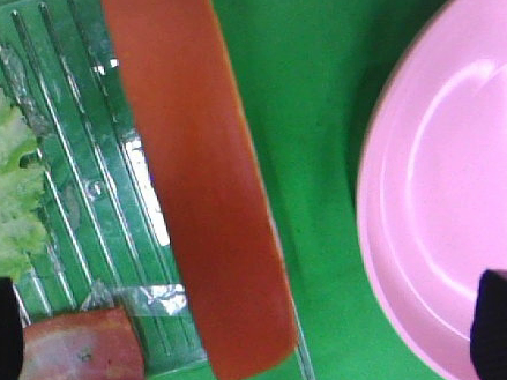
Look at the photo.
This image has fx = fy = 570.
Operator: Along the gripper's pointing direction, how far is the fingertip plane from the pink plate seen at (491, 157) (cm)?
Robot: 12.5 centimeters.
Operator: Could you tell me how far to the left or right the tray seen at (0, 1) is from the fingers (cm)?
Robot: Left 9.1 centimeters.
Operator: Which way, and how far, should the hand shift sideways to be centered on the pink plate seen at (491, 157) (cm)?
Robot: Right 10.6 centimeters.
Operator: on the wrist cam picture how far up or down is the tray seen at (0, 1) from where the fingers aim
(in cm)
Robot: Up 5.3 centimeters.
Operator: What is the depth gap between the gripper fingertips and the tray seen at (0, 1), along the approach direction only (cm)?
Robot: 12.5 centimeters.
